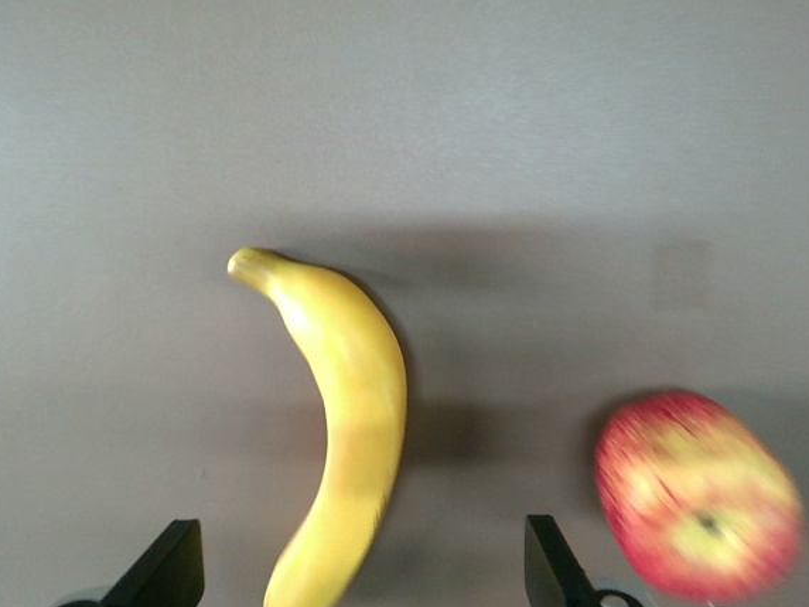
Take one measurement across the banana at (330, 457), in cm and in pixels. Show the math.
Actual size ≈ 15.4 cm
Edge pixels: (311, 265), (344, 590)
Size in pixels = √((344 − 311)² + (590 − 265)²) = 327 px
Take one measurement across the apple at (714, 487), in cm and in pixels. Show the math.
Actual size ≈ 6.5 cm
Edge pixels: (615, 537), (776, 457)
Size in pixels = √((776 − 615)² + (537 − 457)²) = 180 px
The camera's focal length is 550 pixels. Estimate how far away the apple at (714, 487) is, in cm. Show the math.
Distance from the camera = focal length × actual size / size in pixels = 550 × 6.5 / 180 = 19.9 cm
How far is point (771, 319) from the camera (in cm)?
23.4
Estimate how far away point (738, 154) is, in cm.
22.0
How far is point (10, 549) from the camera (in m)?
0.318
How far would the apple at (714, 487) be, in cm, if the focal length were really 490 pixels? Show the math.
Distance from the camera = focal length × actual size / size in pixels = 490 × 6.5 / 180 = 17.7 cm
